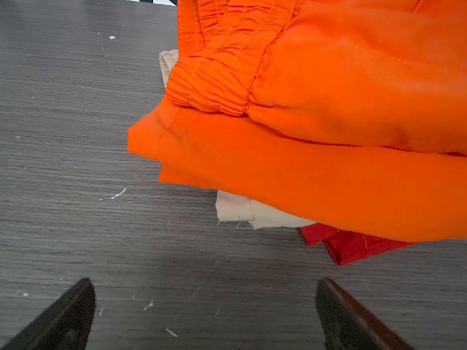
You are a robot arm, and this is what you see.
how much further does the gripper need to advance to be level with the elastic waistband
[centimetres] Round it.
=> 7cm.
